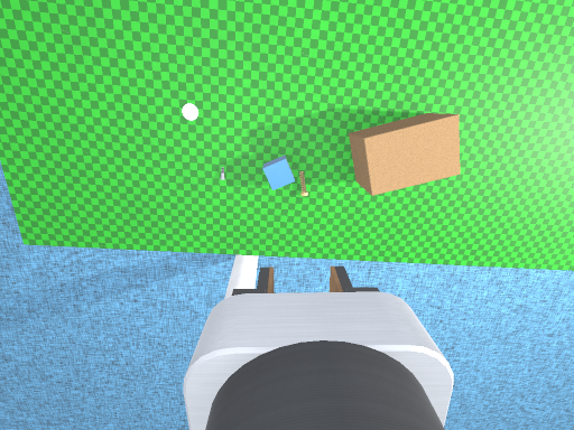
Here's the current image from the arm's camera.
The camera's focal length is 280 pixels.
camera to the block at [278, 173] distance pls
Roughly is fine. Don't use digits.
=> Forty-four centimetres.
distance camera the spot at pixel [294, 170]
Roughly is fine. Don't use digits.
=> Forty-eight centimetres.
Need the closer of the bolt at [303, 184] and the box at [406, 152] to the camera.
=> The box.
